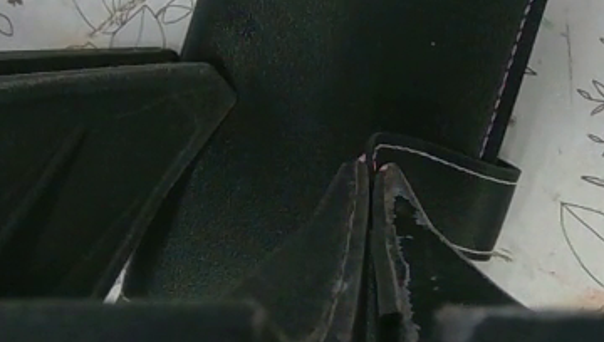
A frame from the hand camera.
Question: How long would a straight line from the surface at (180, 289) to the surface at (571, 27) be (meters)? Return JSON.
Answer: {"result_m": 0.110}

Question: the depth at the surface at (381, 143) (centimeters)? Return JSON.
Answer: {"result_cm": 15.8}

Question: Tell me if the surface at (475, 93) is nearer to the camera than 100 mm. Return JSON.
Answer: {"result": false}

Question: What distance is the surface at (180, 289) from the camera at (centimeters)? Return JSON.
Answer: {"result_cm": 18.1}

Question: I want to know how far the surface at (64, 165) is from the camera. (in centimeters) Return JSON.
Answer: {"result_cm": 14.5}

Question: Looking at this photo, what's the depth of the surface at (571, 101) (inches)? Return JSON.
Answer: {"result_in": 6.2}

